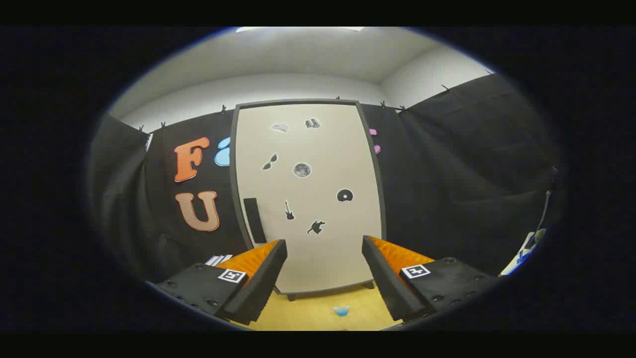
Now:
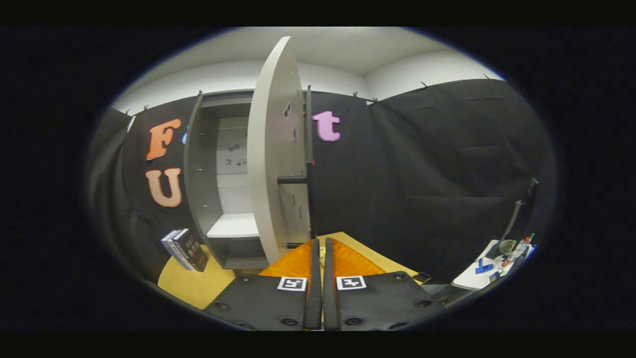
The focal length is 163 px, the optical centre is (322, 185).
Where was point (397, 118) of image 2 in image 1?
[429, 124]
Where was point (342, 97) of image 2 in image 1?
[372, 107]
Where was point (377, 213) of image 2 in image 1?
[422, 221]
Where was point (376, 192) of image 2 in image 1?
[420, 201]
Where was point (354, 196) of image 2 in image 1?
[400, 207]
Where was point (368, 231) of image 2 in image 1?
[415, 241]
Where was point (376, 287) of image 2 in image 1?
on the gripper
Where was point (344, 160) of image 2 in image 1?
[388, 172]
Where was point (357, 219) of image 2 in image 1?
[405, 230]
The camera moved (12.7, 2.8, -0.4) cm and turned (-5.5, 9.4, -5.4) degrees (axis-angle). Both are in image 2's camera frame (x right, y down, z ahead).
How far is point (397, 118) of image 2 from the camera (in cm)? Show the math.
In image 1: (429, 124)
Lens distortion: too large to triangulate
Depth ≈ 95.2 cm
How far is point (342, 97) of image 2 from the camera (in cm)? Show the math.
In image 1: (372, 107)
Lens distortion: too large to triangulate
Depth ≈ 98.4 cm
